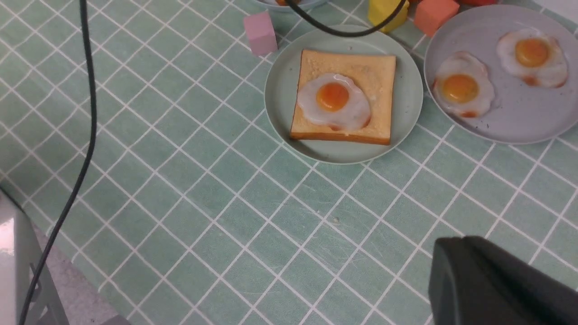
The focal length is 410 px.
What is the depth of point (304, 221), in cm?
45.9
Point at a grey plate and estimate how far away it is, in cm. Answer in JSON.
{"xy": [533, 114], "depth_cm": 47.3}
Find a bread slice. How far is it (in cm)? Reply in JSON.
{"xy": [370, 69], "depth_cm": 49.6}
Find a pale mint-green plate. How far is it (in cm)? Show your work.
Position in the image: (328, 151)
Edge pixels: (264, 95), (422, 100)
Span in the image = sqrt((422 - 264)^2 + (100 - 95)^2) = 158 px
True span ≈ 18.8 cm
Depth = focal length * true span / span in the image = 410 * 18.8 / 158 = 48.8 cm
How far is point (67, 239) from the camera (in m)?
0.478
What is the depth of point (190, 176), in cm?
49.1
